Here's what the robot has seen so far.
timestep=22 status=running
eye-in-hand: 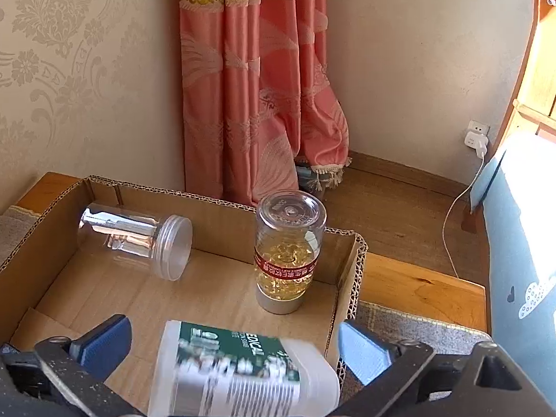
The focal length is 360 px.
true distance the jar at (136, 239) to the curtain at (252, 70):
0.56 m
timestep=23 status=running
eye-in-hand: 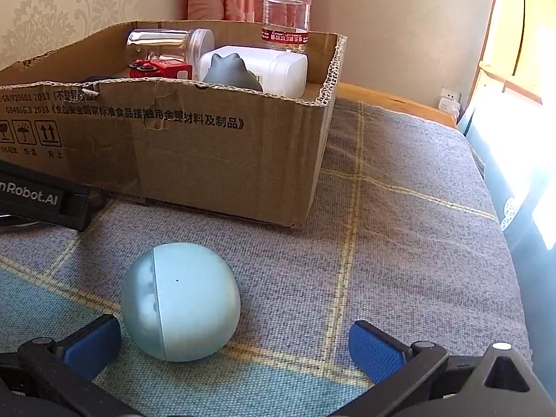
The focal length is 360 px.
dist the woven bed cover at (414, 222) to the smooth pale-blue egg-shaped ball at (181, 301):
0.16 m
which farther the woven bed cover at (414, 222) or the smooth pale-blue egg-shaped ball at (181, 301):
the woven bed cover
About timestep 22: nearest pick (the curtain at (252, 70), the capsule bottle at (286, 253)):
the capsule bottle
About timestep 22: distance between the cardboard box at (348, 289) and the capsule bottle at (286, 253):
0.05 m
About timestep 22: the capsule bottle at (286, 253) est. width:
0.04 m
